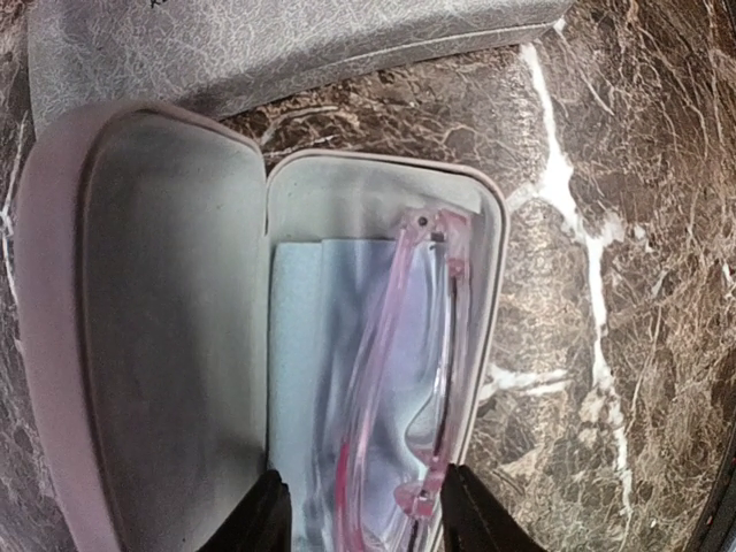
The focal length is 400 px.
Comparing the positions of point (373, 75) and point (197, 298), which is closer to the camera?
point (197, 298)

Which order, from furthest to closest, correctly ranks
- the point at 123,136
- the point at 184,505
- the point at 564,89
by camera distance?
1. the point at 564,89
2. the point at 184,505
3. the point at 123,136

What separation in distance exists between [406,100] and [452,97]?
14mm

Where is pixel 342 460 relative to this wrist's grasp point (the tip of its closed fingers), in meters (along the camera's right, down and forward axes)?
(-0.008, 0.007, 0.030)

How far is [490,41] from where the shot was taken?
97 millimetres

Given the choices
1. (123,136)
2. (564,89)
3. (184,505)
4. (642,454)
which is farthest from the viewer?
(642,454)

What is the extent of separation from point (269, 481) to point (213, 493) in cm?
1.5

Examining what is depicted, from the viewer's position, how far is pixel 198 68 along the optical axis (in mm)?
79

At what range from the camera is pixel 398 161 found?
0.106m

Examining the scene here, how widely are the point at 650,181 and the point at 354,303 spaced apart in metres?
0.112

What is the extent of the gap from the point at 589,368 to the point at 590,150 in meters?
0.076

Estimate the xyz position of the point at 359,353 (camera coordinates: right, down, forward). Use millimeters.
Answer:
(0, 23, 117)

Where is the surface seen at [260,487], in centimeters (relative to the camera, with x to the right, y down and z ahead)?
(-2.2, 4.8, 8.0)

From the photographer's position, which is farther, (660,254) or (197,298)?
(660,254)

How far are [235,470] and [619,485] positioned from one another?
0.526ft

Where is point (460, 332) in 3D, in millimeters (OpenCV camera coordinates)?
(31, 17, 117)

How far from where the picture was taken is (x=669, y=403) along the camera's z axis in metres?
0.125

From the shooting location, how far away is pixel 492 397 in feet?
0.416

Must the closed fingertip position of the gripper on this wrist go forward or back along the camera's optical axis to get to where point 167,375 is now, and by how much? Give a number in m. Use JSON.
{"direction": "back", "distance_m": 0.031}

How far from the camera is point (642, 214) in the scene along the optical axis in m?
0.113

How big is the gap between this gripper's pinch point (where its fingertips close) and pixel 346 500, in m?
0.041

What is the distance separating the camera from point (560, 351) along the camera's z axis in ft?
0.403

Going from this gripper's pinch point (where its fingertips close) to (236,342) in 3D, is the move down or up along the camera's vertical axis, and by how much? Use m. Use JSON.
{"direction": "up", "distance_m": 0.038}

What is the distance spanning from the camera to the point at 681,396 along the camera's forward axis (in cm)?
12.4

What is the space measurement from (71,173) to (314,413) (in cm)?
10.1

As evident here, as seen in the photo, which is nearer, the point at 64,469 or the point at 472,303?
the point at 64,469

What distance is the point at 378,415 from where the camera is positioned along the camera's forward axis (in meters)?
0.120
